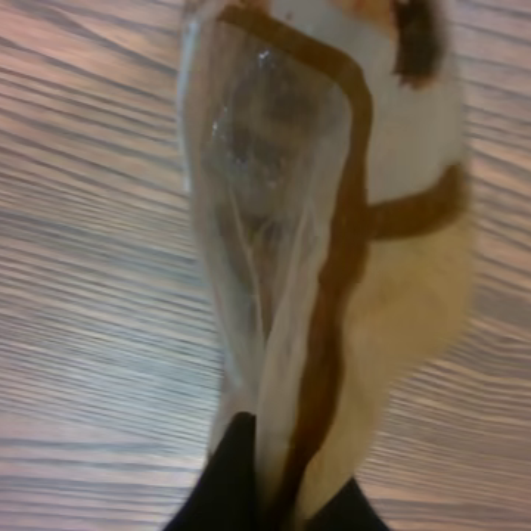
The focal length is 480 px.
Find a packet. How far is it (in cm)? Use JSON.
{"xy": [322, 140], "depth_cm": 17.3}
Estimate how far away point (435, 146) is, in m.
0.18
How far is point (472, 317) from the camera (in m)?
0.20
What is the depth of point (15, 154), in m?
0.17
